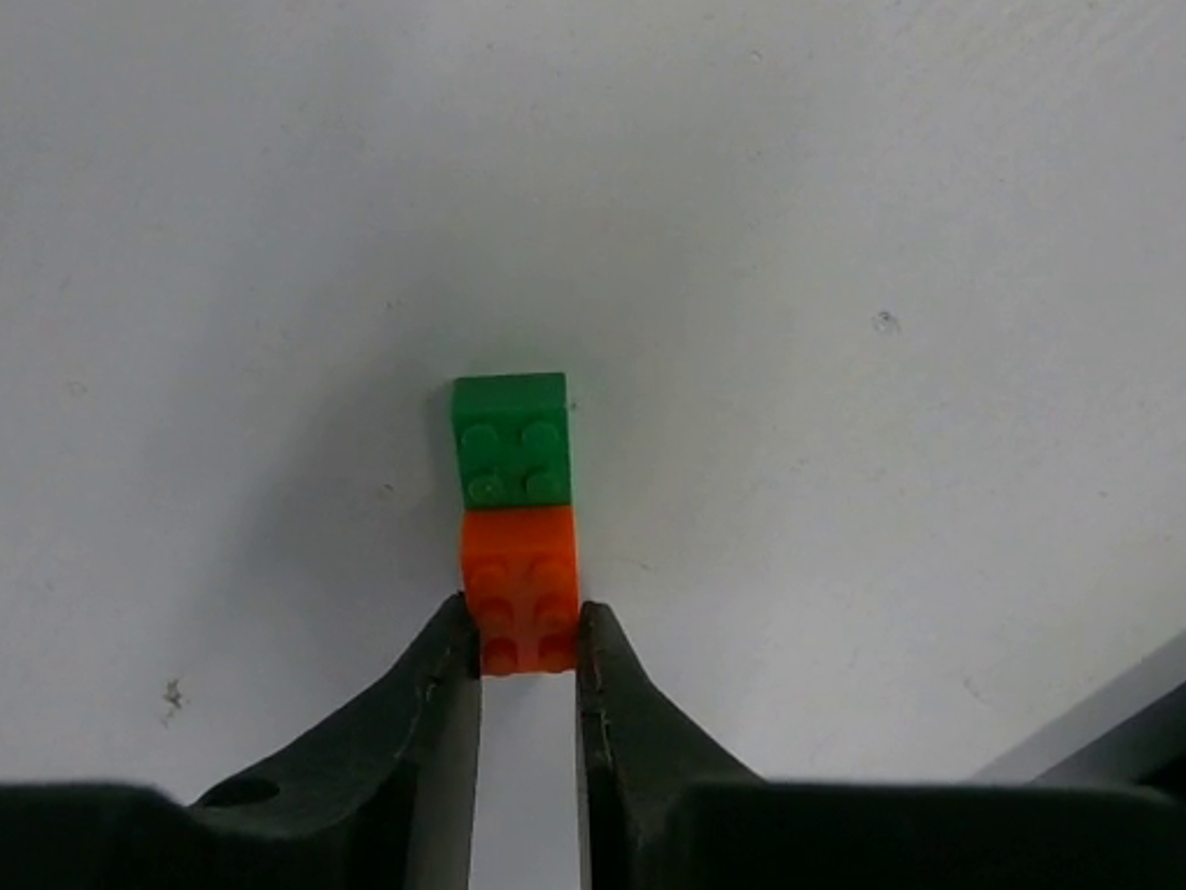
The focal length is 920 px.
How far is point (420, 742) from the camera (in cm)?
8.7
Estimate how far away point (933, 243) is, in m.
0.119
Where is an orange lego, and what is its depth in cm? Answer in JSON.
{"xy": [520, 562], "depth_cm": 12.8}
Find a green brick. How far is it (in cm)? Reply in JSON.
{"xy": [509, 422], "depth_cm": 12.3}
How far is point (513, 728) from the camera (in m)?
0.173
